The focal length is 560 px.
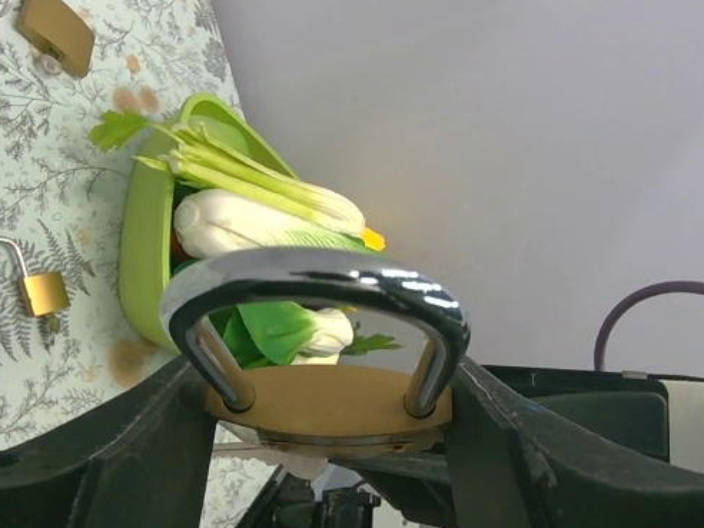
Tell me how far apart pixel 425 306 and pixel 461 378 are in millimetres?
36

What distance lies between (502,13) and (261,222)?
433 millimetres

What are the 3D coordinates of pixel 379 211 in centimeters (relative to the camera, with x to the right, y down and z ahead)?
(4.0, -7.7, 83.0)

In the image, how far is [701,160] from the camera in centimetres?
69.3

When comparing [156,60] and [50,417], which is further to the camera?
[156,60]

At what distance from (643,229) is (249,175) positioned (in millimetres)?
511

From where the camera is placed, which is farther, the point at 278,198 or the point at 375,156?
the point at 375,156

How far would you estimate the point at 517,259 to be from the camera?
2.602 feet

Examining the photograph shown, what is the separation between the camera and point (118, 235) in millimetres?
533

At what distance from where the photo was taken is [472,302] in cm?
82.8

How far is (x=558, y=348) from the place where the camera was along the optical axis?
81.0 cm

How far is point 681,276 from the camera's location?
2.417 feet

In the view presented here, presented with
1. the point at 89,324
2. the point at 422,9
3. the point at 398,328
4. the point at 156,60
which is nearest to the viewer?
the point at 89,324

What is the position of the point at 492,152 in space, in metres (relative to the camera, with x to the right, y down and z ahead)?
(0.188, -0.149, 0.763)

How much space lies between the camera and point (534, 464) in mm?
75

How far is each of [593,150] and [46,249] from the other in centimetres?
63.5

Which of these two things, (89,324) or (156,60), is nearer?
(89,324)

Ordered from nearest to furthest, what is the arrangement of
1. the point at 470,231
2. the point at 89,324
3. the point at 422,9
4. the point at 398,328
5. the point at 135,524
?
the point at 135,524, the point at 89,324, the point at 422,9, the point at 470,231, the point at 398,328

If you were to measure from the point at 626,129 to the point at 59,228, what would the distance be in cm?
64.9

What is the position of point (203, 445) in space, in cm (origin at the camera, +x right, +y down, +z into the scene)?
(-3.2, 3.9, 11.7)

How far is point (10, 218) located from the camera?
16.88 inches

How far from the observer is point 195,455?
11.0 cm

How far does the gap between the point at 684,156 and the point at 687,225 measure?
8.7cm
